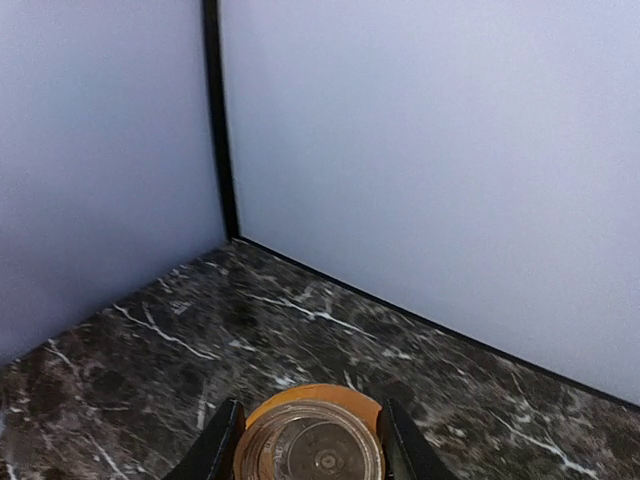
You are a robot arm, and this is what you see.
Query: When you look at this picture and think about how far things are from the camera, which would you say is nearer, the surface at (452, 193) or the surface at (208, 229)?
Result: The surface at (452, 193) is nearer.
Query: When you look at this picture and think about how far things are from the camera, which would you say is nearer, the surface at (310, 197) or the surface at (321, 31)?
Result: The surface at (321, 31) is nearer.
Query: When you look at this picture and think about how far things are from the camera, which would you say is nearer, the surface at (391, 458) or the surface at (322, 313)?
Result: The surface at (391, 458) is nearer.
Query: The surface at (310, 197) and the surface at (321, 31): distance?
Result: That's roughly 0.326 m.
